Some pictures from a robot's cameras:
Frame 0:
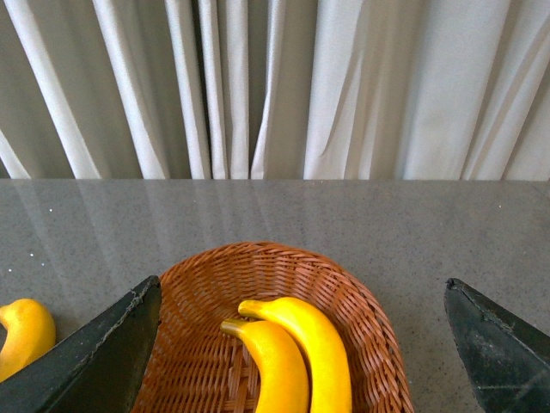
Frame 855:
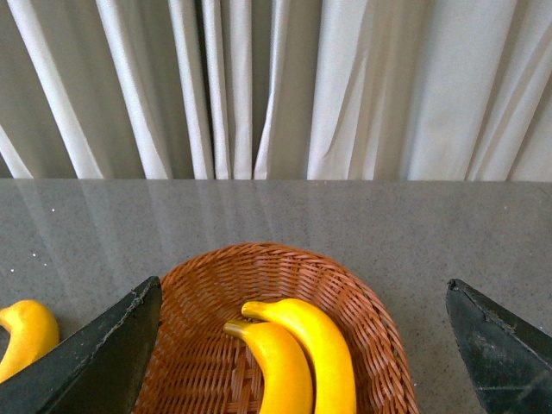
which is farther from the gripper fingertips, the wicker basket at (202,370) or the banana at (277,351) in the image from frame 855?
The wicker basket

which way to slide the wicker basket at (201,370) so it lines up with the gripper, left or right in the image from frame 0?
Right

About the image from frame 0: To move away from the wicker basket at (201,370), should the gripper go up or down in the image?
Up

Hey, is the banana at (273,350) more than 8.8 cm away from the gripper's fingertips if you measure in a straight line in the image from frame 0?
Yes

